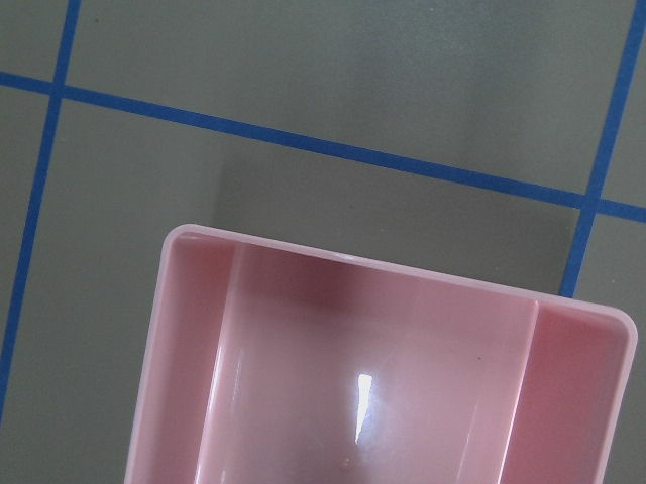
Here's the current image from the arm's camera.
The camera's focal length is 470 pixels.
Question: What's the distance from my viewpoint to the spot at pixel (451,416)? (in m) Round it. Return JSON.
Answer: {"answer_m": 0.34}

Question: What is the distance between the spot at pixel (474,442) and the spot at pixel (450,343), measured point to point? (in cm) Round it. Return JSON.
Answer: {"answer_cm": 7}

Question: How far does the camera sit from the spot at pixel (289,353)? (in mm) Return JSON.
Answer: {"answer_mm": 347}

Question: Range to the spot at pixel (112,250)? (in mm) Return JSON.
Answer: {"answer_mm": 362}

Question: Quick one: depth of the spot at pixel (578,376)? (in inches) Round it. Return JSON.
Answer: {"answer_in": 10}

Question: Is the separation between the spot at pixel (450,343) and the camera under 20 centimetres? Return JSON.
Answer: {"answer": false}

